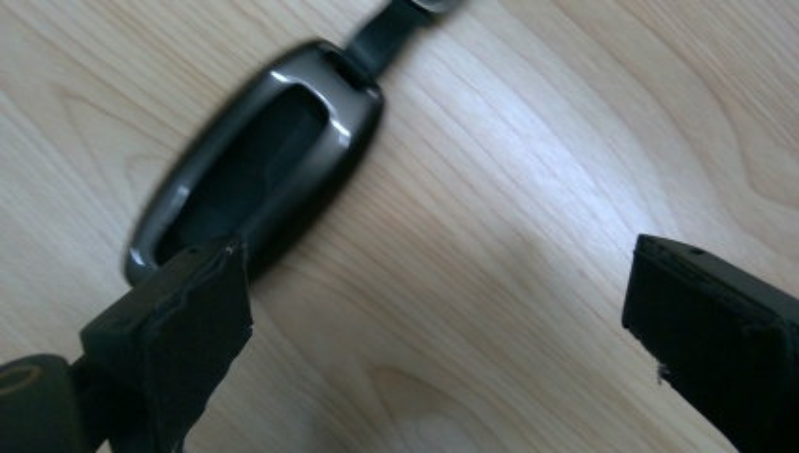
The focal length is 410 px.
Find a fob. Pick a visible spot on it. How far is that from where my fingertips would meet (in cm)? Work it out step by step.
Where the fingertips would meet: pixel (431, 250), depth ≈ 11.2 cm
Fob: pixel (268, 165), depth ≈ 11.2 cm
Forward = object depth − fingertip depth = 11.2 − 11.2 = 0.0 cm
Right of the fingertips ≈ -4.4 cm
Down from the fingertips ≈ -2.3 cm
Total distance = √(forward² + right² + down²) = √(0.0² + (-4.4)² + (-2.3)²) = 5.0 cm
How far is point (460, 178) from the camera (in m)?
0.126
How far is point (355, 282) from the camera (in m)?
0.128
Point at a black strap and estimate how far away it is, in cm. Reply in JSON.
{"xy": [375, 44], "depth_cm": 11.3}
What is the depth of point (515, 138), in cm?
12.5
